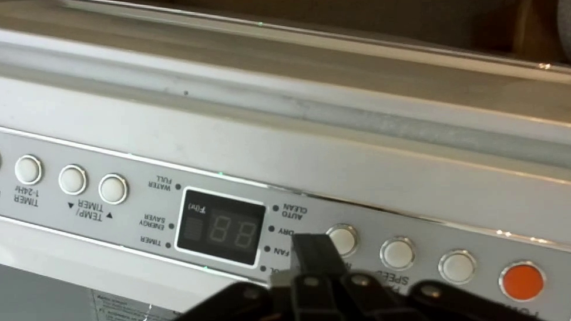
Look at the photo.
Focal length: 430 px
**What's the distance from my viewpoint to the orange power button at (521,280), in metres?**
Roughly 0.187 metres.

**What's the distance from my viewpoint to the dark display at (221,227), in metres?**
Roughly 0.210 metres.

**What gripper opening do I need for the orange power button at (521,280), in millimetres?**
Roughly 17 millimetres.

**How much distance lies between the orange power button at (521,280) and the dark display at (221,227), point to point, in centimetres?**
Roughly 13.5 centimetres.

